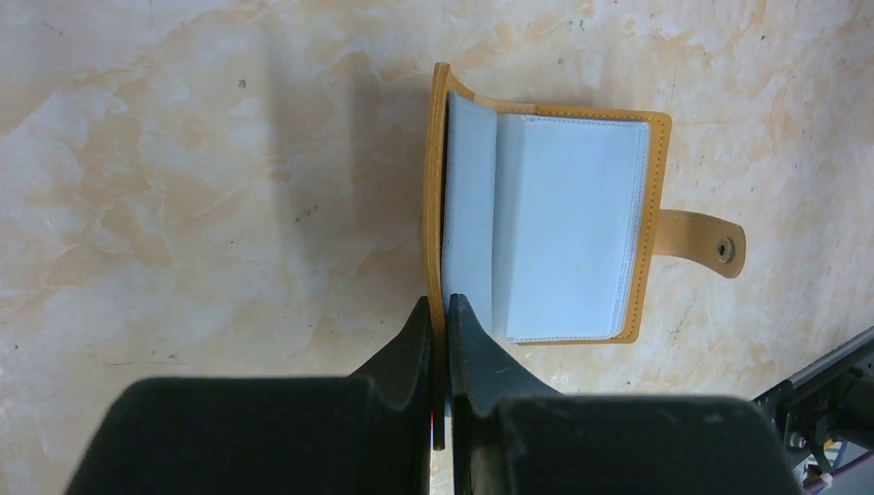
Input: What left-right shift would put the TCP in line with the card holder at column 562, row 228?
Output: right: 4.7 centimeters
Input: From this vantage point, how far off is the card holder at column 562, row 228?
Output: approx. 17.9 centimeters
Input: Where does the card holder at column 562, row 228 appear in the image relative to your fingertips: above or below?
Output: above
